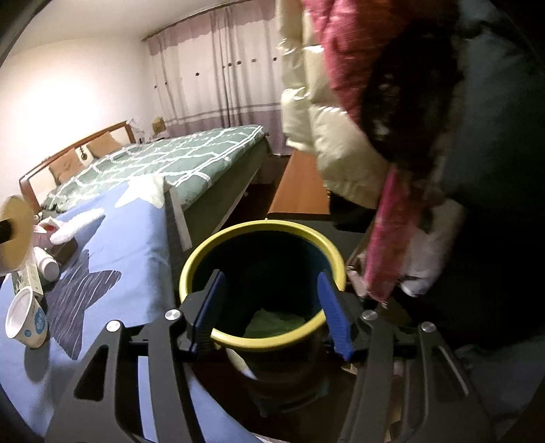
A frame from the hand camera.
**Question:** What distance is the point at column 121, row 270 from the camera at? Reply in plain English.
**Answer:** I'd say 0.23 m.

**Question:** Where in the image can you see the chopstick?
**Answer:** I can't see the chopstick here.

